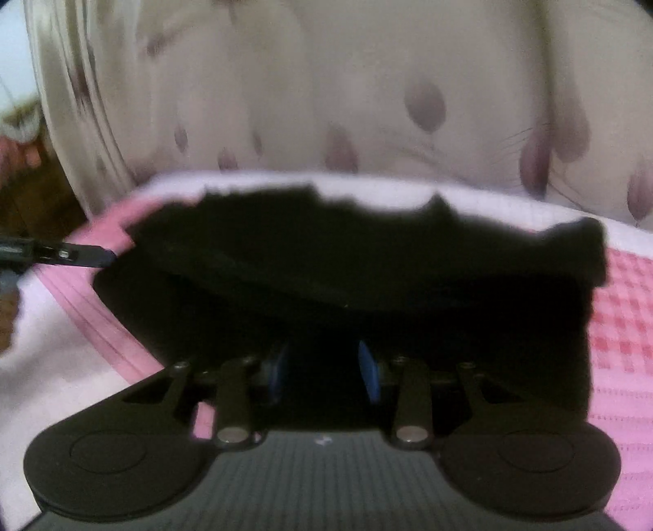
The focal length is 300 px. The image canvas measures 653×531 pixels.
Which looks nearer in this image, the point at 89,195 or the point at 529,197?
the point at 529,197

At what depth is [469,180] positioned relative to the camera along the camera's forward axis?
32.6cm

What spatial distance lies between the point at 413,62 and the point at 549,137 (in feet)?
0.56

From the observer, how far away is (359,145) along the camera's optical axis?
374mm

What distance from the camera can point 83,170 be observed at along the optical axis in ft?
2.43

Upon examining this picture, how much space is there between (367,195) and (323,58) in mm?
187

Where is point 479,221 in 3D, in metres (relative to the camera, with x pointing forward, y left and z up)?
(0.260, -0.145, 0.049)

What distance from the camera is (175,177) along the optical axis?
604mm

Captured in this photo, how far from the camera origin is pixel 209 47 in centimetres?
35.4

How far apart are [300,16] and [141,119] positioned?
0.45 metres

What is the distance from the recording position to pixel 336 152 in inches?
15.61

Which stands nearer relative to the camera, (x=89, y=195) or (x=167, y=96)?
(x=167, y=96)

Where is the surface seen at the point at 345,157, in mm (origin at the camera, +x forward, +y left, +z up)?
(395, -25, 158)

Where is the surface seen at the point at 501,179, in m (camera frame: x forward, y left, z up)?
(0.302, -0.206, 0.110)

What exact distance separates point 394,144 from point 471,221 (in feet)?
0.51

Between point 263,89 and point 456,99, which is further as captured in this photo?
point 263,89

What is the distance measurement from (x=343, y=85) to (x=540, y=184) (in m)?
0.27

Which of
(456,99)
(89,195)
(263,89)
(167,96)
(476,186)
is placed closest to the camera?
(456,99)

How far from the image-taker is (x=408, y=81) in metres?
0.29

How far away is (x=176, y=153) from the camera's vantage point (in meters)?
0.56

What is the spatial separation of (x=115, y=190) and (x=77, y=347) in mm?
611

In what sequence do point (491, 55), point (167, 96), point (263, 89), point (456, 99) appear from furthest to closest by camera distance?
point (167, 96)
point (263, 89)
point (456, 99)
point (491, 55)

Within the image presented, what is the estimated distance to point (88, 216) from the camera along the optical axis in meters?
0.84
